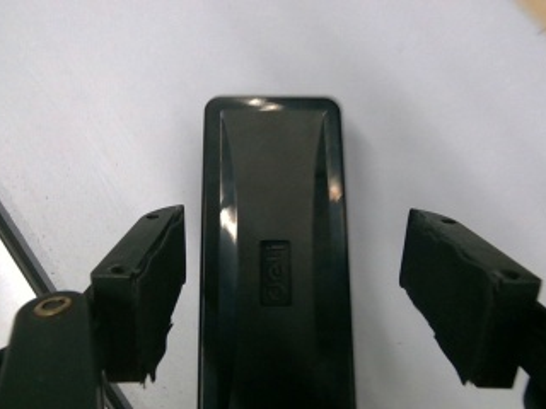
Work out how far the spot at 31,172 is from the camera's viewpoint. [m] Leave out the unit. 0.148
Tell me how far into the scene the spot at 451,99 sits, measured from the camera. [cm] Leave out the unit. 16.6
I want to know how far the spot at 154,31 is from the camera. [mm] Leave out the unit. 164
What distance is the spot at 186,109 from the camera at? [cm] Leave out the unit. 15.8
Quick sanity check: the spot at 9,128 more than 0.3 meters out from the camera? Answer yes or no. no
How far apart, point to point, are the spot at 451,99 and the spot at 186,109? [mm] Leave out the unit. 116
